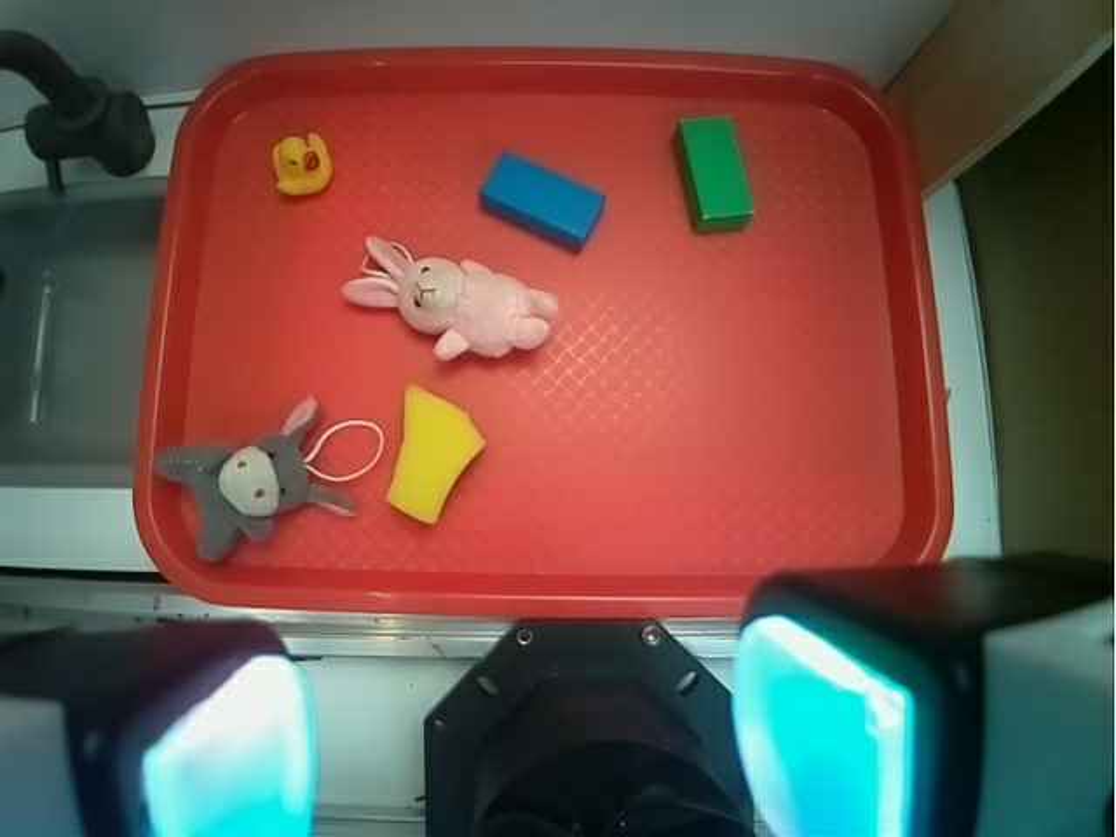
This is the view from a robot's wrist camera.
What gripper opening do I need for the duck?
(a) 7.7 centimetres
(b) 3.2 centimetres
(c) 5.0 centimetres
(b) 3.2 centimetres
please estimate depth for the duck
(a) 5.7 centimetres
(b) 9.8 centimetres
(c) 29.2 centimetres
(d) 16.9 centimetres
(c) 29.2 centimetres
